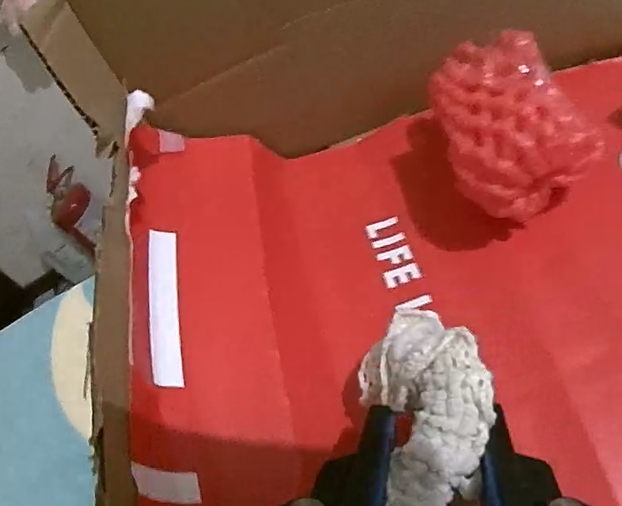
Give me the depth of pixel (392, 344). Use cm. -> It's roughly 11 centimetres from the lens.
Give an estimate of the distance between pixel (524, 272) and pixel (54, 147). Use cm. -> ~126 centimetres
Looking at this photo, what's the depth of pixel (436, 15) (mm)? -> Looks like 184 millimetres.
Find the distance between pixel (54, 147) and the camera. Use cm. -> Looks like 113 centimetres.
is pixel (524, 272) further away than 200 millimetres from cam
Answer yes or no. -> no
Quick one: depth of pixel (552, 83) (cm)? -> The camera is 14 centimetres from pixel (552, 83).
